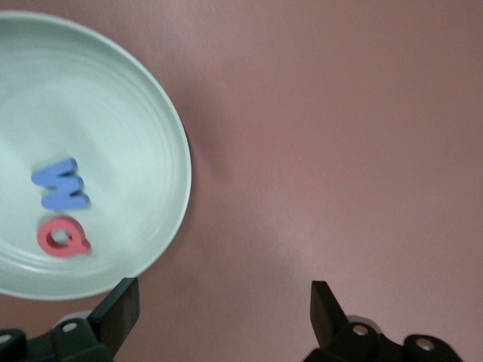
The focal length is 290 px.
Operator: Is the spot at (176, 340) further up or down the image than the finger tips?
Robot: down
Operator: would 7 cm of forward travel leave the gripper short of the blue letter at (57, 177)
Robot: no
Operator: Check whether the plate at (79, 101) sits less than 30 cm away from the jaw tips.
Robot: yes
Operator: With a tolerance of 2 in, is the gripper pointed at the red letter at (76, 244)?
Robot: no
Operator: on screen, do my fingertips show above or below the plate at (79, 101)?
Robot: below
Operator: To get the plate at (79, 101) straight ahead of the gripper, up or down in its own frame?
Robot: up
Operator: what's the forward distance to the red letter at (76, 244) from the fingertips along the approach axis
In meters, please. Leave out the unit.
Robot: 0.066
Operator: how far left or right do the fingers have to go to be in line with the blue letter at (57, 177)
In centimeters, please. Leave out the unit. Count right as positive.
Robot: -12.7
